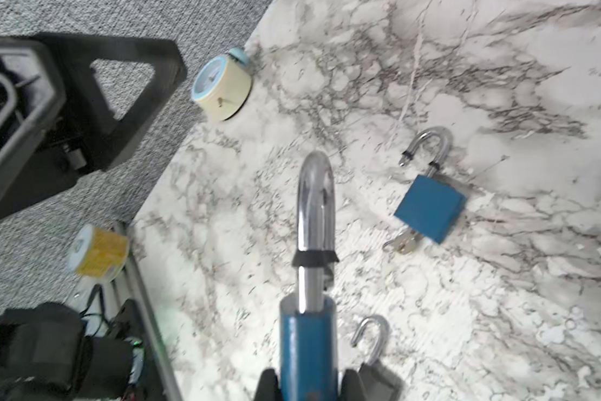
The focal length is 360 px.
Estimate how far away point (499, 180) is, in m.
0.267
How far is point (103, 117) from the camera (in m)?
0.180
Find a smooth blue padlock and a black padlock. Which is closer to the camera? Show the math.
Smooth blue padlock: at (429, 209), depth ≈ 27.6 cm
Black padlock: at (382, 385), depth ≈ 24.9 cm
Depths: 24.9 < 27.6
Answer: black padlock
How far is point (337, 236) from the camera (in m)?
0.341
